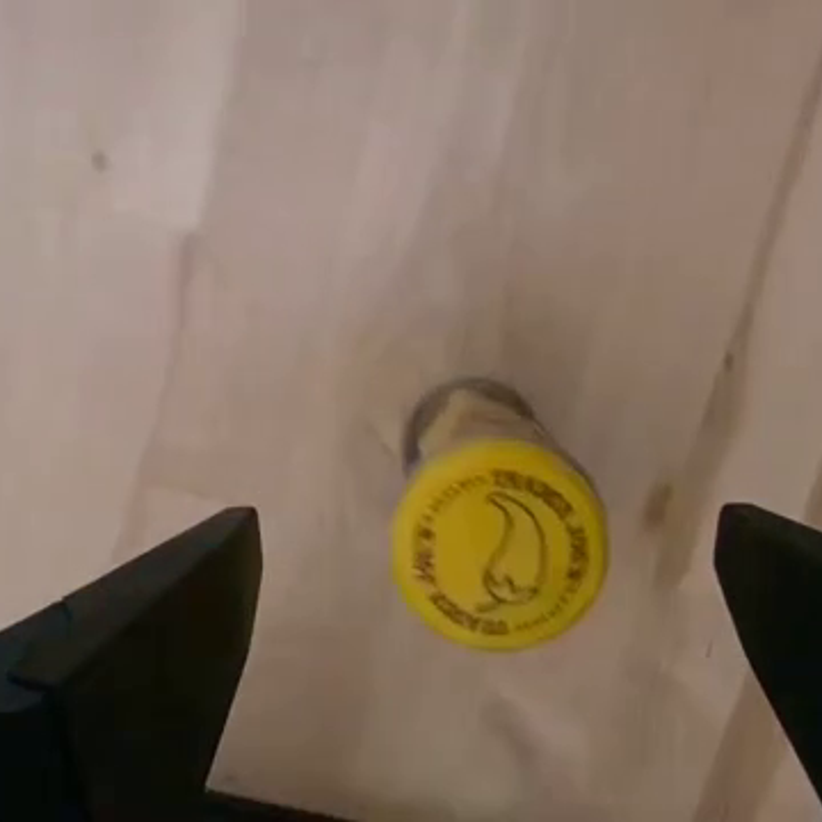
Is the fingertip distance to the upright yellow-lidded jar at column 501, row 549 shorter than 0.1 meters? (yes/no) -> Yes
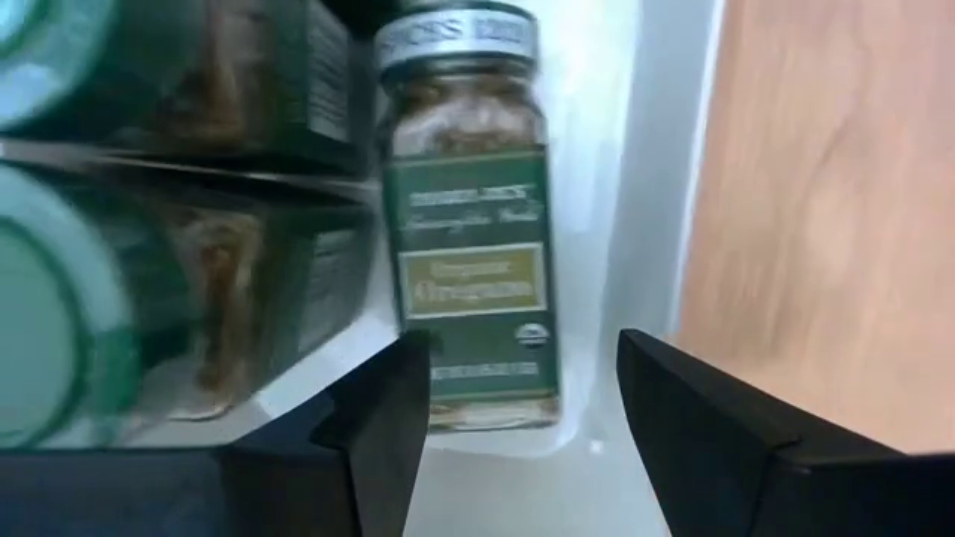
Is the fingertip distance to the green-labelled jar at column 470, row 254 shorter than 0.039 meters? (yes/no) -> Yes
